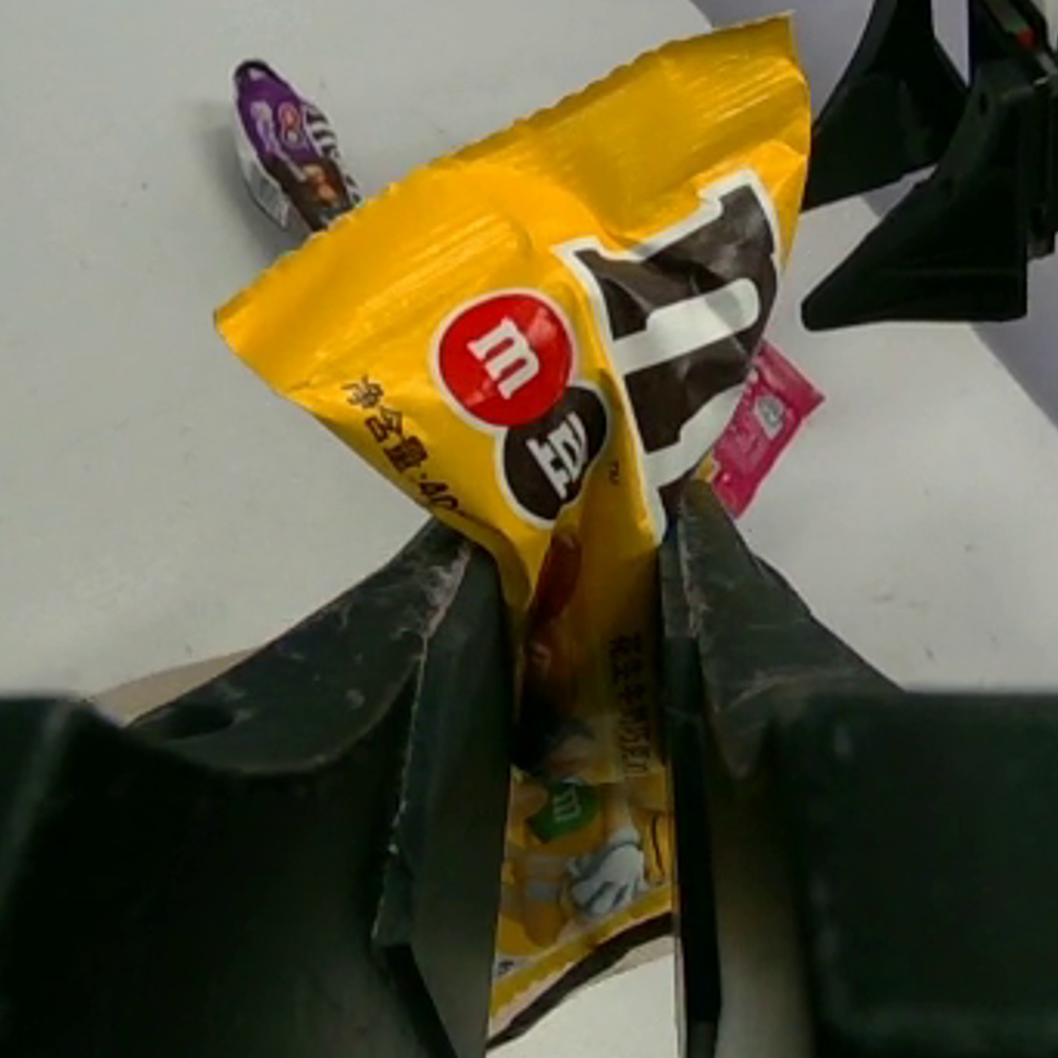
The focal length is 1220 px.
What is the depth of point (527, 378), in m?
0.112
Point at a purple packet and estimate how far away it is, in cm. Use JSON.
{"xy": [286, 146], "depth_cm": 54.1}
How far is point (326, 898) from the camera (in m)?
0.067
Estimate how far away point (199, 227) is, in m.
0.535
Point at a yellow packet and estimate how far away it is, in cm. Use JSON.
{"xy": [527, 326], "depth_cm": 11.2}
